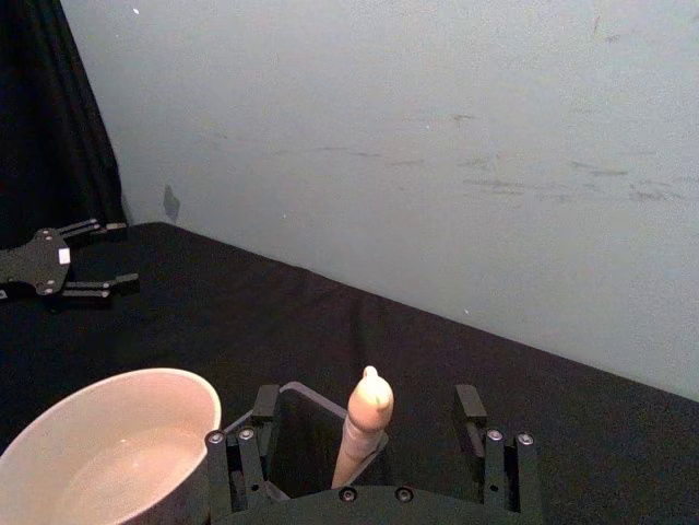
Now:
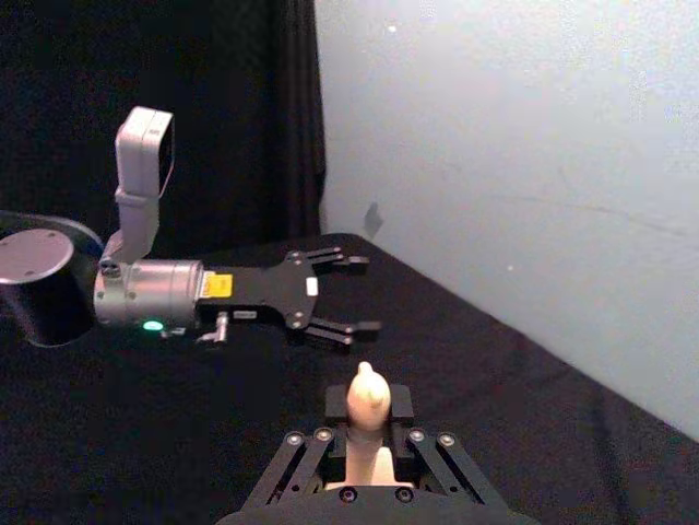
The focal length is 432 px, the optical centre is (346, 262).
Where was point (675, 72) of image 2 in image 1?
[342, 31]
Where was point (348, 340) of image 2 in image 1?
[106, 293]
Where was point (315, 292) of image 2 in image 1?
[67, 260]
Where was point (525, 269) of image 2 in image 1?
[295, 213]
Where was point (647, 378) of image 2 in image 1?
[388, 275]
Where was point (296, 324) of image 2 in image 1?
[48, 290]
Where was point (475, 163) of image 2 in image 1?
[237, 129]
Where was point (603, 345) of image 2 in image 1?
[358, 258]
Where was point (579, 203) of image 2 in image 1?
[314, 147]
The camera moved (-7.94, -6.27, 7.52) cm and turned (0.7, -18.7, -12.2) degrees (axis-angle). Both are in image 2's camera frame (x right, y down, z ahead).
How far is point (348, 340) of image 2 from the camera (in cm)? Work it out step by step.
Match in image 1: (106, 293)
Lens distortion: small
Without the rotation = (106, 293) rotated by (-0.7, 18.7, 12.2) degrees = (265, 263)
Shift in x = 265 - 348 = -83 px
Pixels from centre = 265 - 346 = -81 px
Depth = (focal length * move right - pixels from centre * move ahead) / shift = (432 * (-7.94) - (-81) * 7.52) / (-83) = (-3430.08 - (-609.12)) / (-83) = -2820.96 / (-83) = 34.0 cm
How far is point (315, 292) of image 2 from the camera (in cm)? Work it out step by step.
Match in image 1: (67, 260)
Lens distortion: small
Without the rotation = (67, 260) rotated by (-0.7, 18.7, 12.2) degrees = (241, 228)
Shift in x = 241 - 315 = -74 px
Pixels from centre = 241 - 346 = -105 px
Depth = (focal length * move right - pixels from centre * move ahead) / shift = (432 * (-7.94) - (-105) * 7.52) / (-74) = (-3430.08 - (-789.6)) / (-74) = -2640.48 / (-74) = 35.7 cm
